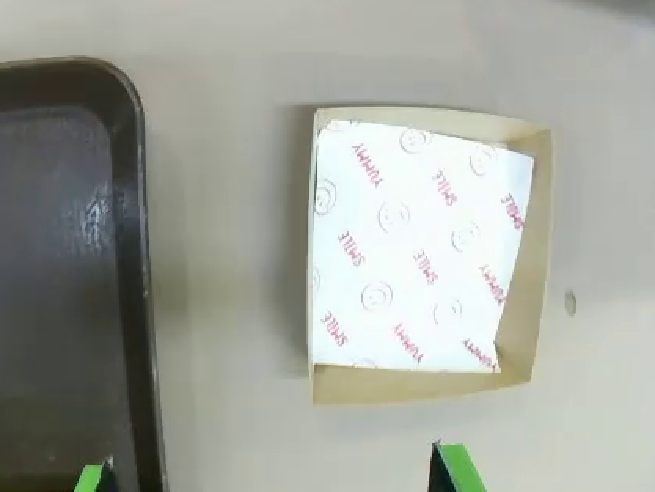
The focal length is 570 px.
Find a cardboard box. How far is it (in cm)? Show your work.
Pixel: (338, 384)
Edge pixels: (427, 398), (431, 109)
Size in pixels = √((431 - 427)² + (398 - 109)²) = 289 px
True size ≈ 15.6 cm
Depth = focal length × true size / size in pixels = 570 × 15.6 / 289 = 30.8 cm
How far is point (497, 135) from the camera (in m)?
0.292
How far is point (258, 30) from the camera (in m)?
0.262
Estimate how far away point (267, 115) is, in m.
0.272
